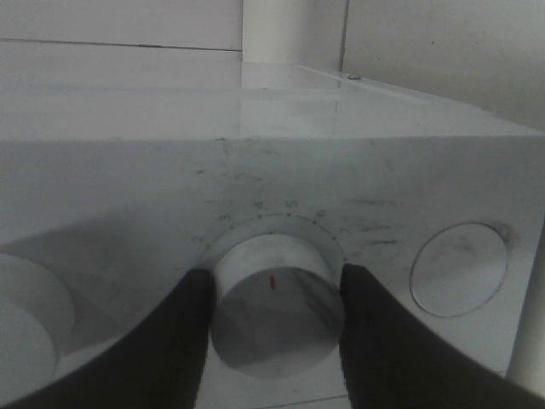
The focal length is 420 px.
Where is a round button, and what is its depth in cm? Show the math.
Pixel: (460, 267)
Edge pixels: (419, 306), (499, 234)
Size in the image = sqrt((499 - 419)**2 + (306 - 234)**2) = 108 px
Actual size ~ 3.5 cm
Distance = focal length * actual size / size in the image = 420 * 3.5 / 108 = 13.6 cm
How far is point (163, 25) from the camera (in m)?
0.799
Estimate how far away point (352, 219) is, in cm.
12.6
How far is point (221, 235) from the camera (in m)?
0.119
